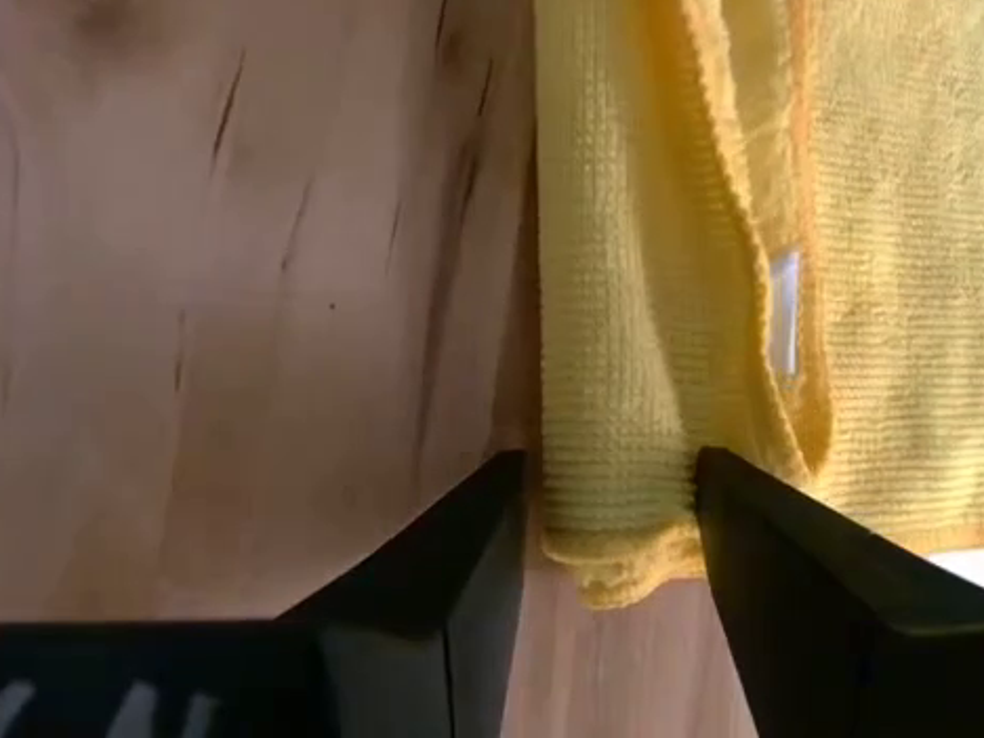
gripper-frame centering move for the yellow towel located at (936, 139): right by 7.1 cm and up by 5.0 cm
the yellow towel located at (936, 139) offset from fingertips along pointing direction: 5.3 cm
